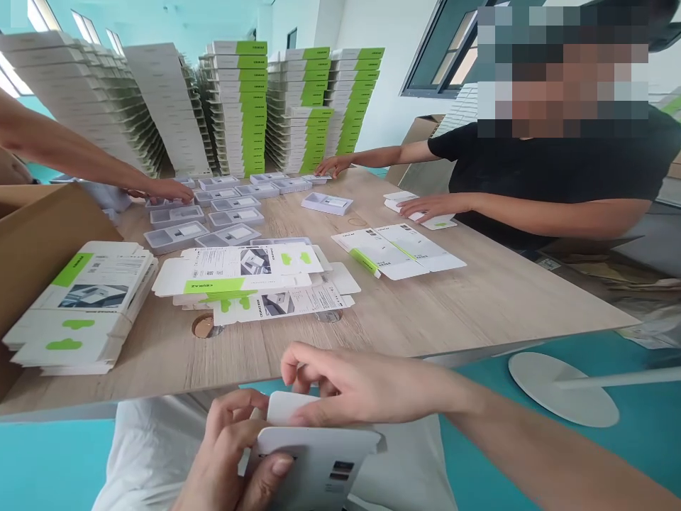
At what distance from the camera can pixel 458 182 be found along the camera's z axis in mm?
987

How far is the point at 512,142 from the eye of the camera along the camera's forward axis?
0.782 metres

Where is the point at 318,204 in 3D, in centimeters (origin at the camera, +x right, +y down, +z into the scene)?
(-7.0, -20.4, 68.0)

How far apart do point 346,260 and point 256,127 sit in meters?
0.685

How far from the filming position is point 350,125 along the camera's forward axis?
941mm

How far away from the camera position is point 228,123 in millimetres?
632

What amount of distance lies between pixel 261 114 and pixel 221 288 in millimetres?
788

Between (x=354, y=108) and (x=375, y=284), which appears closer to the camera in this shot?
(x=375, y=284)

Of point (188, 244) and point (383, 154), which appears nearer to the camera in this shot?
point (188, 244)

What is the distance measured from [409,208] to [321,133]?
0.523m

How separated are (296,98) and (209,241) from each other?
80.3 centimetres

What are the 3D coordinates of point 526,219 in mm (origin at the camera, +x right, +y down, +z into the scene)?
(385, -109, 656)

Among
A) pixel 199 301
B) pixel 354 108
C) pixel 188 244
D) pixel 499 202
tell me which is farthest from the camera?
pixel 354 108

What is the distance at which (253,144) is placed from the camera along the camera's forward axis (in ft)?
2.402

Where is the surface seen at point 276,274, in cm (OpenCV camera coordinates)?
(-9.7, 4.0, 33.0)

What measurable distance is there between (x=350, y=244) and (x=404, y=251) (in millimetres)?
109

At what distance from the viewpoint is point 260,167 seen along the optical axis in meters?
0.815

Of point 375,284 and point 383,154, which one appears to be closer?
point 375,284

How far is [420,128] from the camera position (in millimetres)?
2191

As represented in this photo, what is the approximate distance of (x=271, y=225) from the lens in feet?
1.895

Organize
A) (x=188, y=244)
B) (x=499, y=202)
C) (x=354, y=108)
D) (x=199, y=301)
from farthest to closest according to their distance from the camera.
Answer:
(x=354, y=108)
(x=499, y=202)
(x=188, y=244)
(x=199, y=301)

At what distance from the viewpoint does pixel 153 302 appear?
0.306m

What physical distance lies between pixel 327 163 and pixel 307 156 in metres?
0.128
